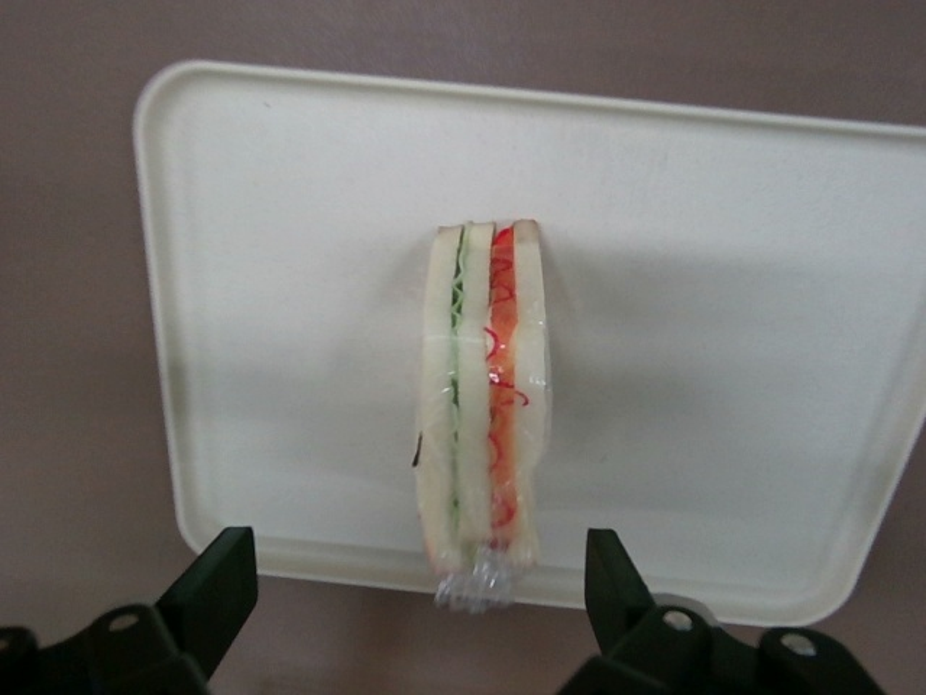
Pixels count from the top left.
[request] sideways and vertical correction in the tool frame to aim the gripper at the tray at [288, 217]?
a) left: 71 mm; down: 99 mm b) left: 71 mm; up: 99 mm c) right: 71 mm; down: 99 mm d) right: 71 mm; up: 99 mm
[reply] b) left: 71 mm; up: 99 mm
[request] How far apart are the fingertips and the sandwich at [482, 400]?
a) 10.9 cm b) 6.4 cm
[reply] b) 6.4 cm
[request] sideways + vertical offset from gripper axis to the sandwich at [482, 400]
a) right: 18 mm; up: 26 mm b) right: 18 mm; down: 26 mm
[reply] a) right: 18 mm; up: 26 mm
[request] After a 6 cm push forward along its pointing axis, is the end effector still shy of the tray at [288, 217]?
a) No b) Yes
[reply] b) Yes
